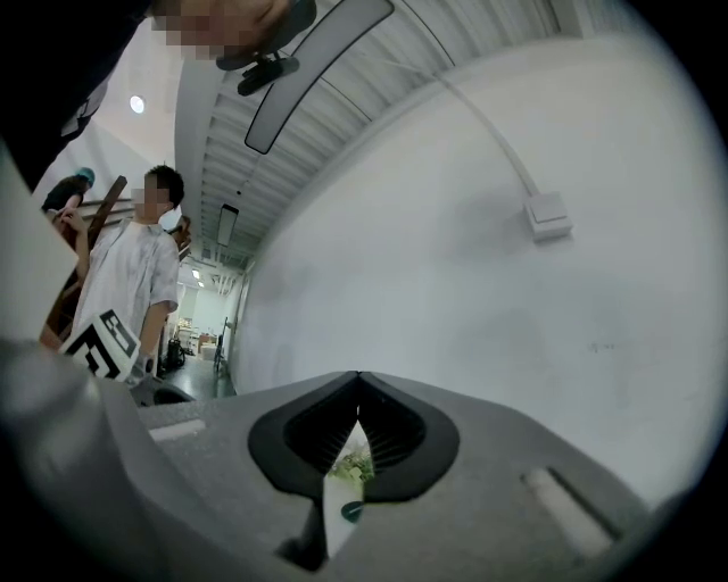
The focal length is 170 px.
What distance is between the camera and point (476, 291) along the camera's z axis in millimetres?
334

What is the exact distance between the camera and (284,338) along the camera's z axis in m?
0.979

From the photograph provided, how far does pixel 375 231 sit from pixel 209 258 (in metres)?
4.159

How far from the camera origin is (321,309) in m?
0.754

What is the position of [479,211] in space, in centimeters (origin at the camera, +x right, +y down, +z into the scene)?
(30.1, -19.1, 35.9)

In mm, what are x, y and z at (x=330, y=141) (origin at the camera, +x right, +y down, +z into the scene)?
(-247, -1219, 1156)

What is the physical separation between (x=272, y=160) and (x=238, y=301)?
2.785 metres

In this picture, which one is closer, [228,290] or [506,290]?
[506,290]

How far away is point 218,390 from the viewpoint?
2399 millimetres

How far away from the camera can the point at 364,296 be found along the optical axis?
57.9 cm

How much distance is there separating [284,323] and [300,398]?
1.083 m

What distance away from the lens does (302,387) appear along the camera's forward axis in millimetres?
73

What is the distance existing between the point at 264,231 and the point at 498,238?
301.9cm

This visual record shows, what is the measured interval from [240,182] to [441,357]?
2.364 m

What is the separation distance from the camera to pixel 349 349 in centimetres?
56.6

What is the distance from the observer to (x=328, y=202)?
1.022 metres

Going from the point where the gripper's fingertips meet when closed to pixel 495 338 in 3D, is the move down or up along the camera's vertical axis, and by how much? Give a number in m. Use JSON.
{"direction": "down", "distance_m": 0.049}

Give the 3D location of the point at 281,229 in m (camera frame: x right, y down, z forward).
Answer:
(-0.888, -0.664, 1.779)

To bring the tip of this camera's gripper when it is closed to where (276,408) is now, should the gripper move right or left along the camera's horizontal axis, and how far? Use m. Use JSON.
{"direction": "left", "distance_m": 0.023}

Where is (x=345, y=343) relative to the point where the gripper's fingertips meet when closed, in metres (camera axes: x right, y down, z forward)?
(-0.046, 0.148, 0.484)

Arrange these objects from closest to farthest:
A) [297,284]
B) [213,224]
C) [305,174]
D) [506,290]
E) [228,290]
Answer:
[506,290]
[297,284]
[305,174]
[213,224]
[228,290]

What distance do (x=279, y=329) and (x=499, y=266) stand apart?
1.198m

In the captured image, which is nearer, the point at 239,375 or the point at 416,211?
the point at 416,211

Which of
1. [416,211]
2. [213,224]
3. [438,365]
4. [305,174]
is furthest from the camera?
[213,224]

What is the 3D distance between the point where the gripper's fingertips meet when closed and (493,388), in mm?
341

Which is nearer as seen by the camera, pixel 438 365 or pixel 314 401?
pixel 314 401

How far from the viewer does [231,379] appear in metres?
2.326
